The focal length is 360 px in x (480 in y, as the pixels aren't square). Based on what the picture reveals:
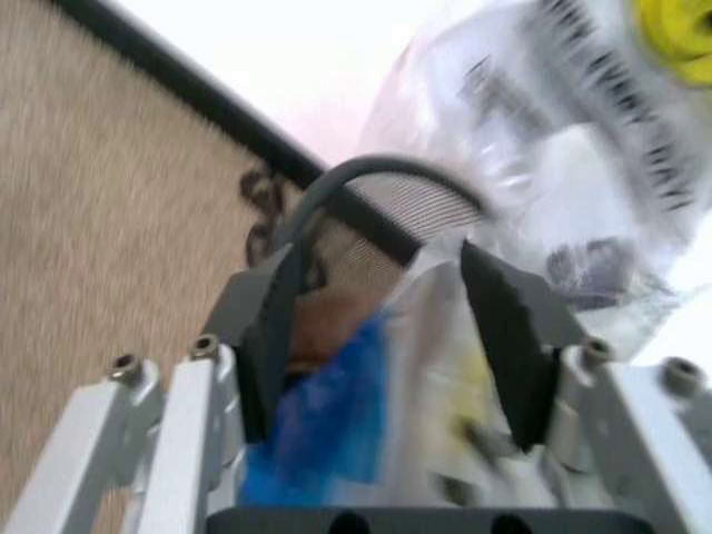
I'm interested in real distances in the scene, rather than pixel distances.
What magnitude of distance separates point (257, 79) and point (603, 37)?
34.7 cm

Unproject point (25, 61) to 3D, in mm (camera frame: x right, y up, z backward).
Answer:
(-362, 170, -391)

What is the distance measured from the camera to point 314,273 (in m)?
0.479

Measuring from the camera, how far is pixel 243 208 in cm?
46.1

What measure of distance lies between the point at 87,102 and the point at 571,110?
513mm

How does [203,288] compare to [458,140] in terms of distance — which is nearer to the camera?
[458,140]

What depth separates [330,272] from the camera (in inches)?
19.50

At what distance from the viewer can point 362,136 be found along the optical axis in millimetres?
443

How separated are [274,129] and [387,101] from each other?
152 mm

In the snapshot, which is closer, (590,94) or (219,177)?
(590,94)

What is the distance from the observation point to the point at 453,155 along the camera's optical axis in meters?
0.360

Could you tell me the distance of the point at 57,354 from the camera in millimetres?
319

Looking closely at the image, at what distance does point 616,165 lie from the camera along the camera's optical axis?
329mm

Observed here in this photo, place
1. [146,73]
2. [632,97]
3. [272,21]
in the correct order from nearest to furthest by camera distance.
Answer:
[632,97]
[272,21]
[146,73]

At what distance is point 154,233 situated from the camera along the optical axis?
39.6cm

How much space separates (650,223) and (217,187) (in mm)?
447

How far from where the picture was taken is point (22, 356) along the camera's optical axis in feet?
1.006

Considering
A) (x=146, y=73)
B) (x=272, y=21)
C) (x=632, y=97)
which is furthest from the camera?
(x=146, y=73)

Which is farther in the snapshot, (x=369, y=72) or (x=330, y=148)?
(x=330, y=148)

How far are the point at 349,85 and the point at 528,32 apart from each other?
0.185 metres

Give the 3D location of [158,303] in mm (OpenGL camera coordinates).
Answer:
(-206, -27, -375)

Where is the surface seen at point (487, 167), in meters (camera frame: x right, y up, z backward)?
(0.135, 0.078, -0.369)

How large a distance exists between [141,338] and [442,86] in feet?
1.104
